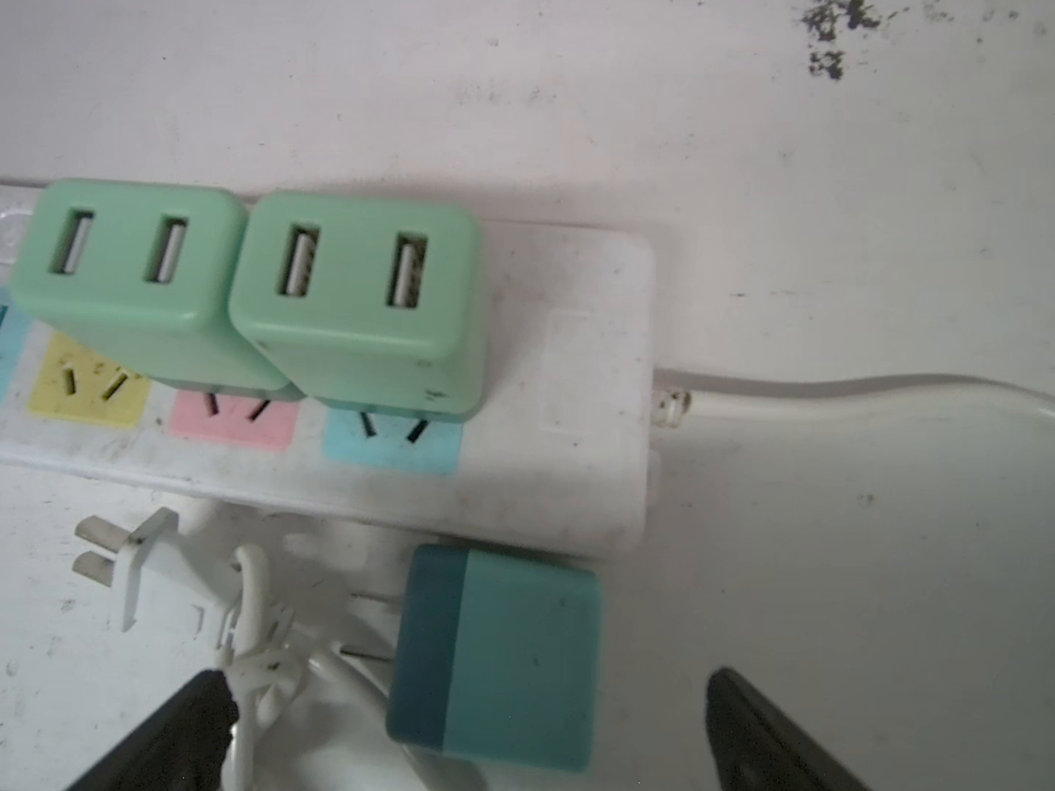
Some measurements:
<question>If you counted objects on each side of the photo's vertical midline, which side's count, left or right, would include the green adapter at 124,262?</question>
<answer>Left</answer>
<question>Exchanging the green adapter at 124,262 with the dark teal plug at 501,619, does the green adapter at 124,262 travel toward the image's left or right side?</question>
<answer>Right</answer>
